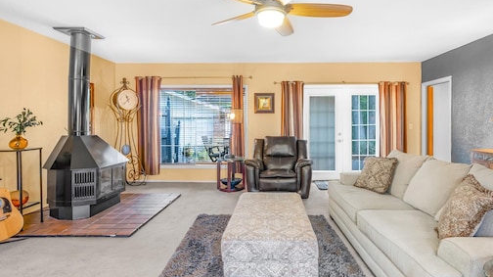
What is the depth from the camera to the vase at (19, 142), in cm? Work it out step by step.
Edges: (8, 143), (28, 143)
Actual span across the view ≈ 22.7 cm
Span in the image = 28 − 8 = 20 px
Focal length ≈ 290 px
Depth = focal length × actual span / span in the image = 290 × 22.7 / 20 = 329.1 cm
